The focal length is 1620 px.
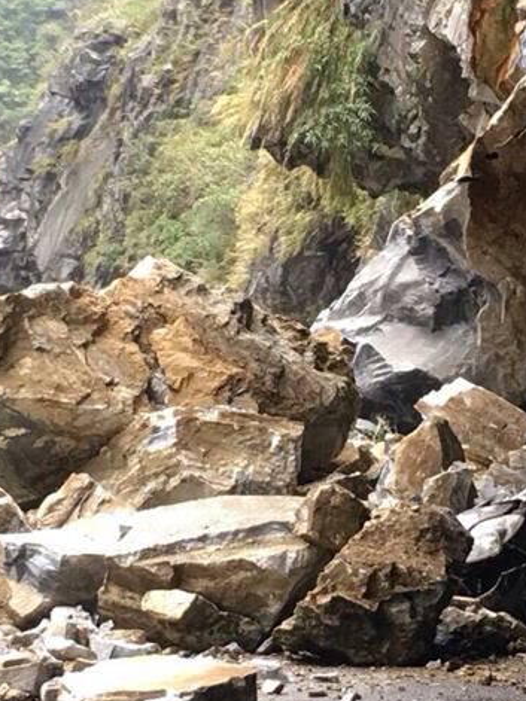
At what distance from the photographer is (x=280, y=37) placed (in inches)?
913

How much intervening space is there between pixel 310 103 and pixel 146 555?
14.2 metres

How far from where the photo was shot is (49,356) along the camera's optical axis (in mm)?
13725

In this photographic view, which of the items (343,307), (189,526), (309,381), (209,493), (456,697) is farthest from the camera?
(343,307)

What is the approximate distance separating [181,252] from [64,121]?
9795mm

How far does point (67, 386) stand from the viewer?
1342cm

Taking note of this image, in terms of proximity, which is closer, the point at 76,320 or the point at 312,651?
the point at 312,651

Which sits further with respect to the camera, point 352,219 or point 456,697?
point 352,219

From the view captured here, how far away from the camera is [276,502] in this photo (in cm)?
1055

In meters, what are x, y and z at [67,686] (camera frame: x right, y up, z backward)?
(-0.86, -1.48, -7.13)

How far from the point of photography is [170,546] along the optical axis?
964cm

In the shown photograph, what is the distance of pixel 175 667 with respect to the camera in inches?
289

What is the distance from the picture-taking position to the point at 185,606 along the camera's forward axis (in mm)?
9093

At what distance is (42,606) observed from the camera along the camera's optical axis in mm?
9436

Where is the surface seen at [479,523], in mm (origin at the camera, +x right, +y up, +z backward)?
(1457, -1166, -10817)

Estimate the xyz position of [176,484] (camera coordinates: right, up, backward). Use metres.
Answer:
(-0.64, -0.99, -11.97)

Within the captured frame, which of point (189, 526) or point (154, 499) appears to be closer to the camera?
point (189, 526)

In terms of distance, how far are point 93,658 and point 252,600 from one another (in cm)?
125

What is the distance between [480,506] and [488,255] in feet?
32.0

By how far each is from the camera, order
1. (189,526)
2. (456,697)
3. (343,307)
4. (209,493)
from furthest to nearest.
(343,307)
(209,493)
(189,526)
(456,697)

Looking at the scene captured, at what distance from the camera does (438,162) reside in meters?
23.2

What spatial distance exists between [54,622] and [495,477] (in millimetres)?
4125

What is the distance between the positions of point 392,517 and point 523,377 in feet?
39.2
